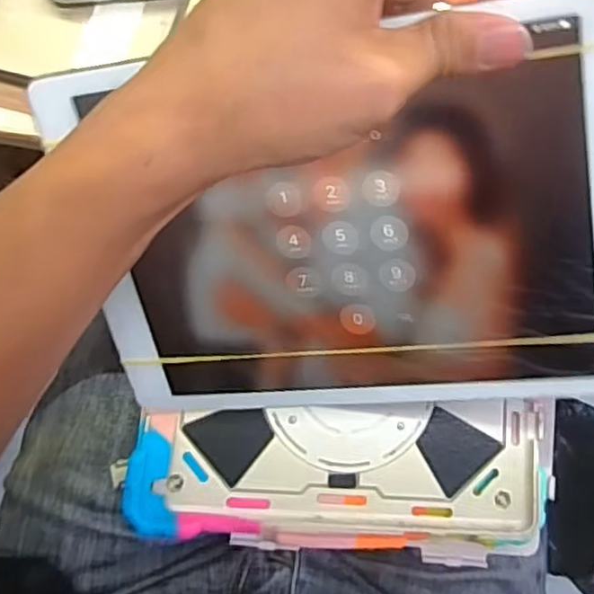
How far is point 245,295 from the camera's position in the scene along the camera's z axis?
291 mm

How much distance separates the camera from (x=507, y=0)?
0.664 ft

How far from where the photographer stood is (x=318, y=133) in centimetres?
18.7

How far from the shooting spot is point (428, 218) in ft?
0.821

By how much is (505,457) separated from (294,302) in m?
0.221

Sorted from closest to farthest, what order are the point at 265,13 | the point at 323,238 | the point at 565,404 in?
the point at 265,13 < the point at 323,238 < the point at 565,404

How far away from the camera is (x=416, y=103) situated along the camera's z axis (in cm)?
22.5

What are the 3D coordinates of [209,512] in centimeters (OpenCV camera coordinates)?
(-4.9, 12.3, 41.6)

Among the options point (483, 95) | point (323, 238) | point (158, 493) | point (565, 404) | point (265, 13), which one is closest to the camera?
point (265, 13)

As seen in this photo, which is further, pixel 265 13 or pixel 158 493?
pixel 158 493

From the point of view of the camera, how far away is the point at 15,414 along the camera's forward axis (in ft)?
0.847

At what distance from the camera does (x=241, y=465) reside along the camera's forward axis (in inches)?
16.77

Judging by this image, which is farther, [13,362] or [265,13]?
[13,362]

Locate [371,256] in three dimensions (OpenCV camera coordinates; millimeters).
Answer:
(32, -18, 265)

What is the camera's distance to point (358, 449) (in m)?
0.426

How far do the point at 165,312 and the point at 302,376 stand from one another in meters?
0.069

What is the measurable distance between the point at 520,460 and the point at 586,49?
11.59 inches

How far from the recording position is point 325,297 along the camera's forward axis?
0.281 m

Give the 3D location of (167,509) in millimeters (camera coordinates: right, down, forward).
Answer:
(-73, 120, 414)

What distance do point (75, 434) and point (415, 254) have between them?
27.1 cm

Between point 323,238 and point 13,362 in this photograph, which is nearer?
point 13,362

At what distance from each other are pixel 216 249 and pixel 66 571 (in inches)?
10.05

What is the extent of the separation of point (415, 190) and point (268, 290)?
0.081 meters
